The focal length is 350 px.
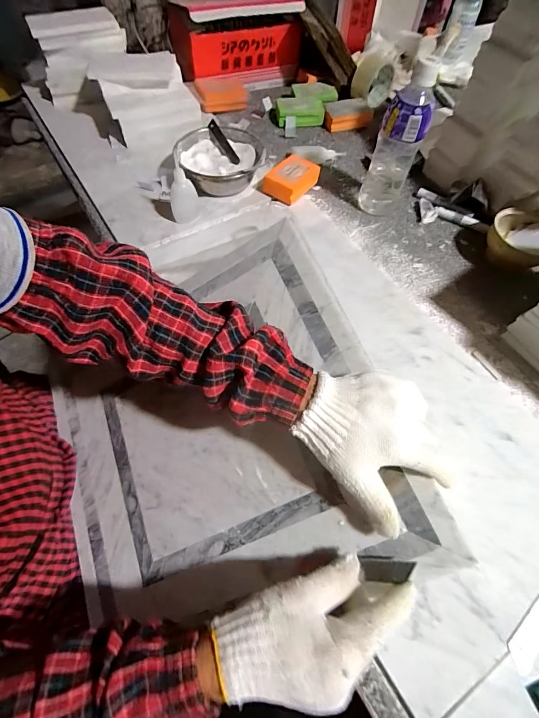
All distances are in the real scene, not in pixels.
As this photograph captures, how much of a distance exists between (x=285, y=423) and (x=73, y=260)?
201mm

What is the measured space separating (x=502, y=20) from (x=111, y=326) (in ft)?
2.021

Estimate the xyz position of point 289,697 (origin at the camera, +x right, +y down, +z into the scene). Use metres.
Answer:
(0.013, 0.226, 0.230)

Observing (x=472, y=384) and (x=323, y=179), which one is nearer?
(x=472, y=384)

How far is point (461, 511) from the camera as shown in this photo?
0.359m

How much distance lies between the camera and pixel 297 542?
32.8cm

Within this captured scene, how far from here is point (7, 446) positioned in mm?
321

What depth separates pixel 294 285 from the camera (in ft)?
1.300

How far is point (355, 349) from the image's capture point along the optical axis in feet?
1.176

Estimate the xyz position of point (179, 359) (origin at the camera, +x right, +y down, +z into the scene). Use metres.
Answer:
(-0.076, 0.001, 0.291)

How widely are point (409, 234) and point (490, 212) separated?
132 millimetres

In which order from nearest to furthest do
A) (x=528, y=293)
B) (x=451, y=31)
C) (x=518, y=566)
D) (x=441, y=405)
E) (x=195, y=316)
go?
(x=195, y=316), (x=518, y=566), (x=441, y=405), (x=528, y=293), (x=451, y=31)

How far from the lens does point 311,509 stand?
334 mm

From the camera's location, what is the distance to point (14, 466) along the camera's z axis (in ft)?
1.036

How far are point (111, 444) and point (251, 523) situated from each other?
0.206 m

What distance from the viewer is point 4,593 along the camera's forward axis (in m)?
0.341

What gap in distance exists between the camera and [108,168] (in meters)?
0.623

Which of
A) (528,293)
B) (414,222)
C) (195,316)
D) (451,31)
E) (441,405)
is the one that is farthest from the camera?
(451,31)

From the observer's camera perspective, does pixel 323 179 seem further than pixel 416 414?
Yes

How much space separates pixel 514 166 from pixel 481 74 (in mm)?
137

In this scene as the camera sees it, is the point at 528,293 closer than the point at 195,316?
No

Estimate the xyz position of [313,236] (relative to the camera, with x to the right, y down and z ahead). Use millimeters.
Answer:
(70, -194, 544)

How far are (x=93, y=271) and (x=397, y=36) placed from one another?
1091mm
